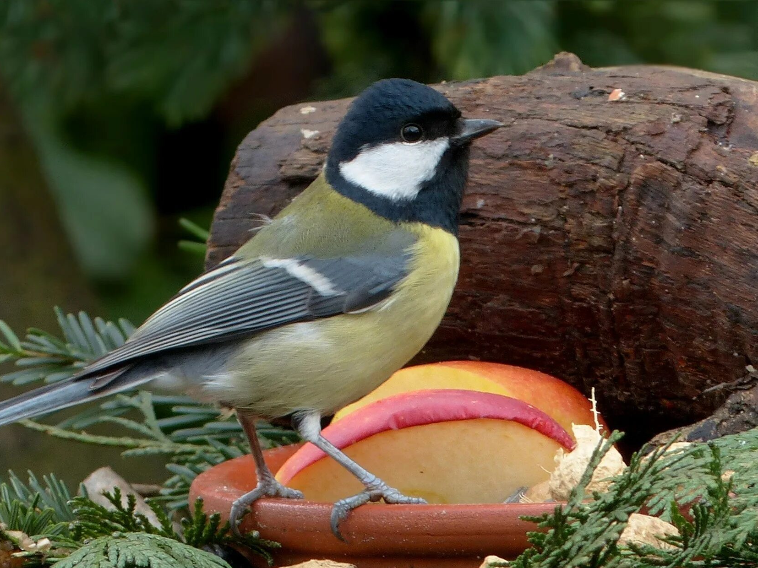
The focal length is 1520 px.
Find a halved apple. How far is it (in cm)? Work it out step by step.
Location: (436, 448)
Opposite edges: (281, 467), (571, 437)
Apparent span = √((571 - 281)² + (467 - 437)²) = 292 px
True span ≈ 6.1 cm
Depth = focal length · true span / apparent span = 1520 · 6.1 / 292 = 31.8 cm
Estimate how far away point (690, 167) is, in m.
0.334
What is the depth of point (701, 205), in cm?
33.2
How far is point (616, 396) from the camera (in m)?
0.368
